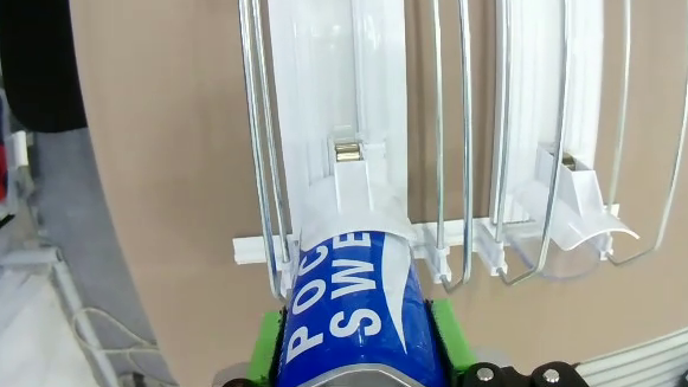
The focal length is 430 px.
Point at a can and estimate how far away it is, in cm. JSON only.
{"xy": [360, 385], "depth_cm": 10.3}
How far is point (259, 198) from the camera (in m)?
0.232
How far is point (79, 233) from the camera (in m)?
1.228
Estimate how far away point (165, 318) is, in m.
0.266
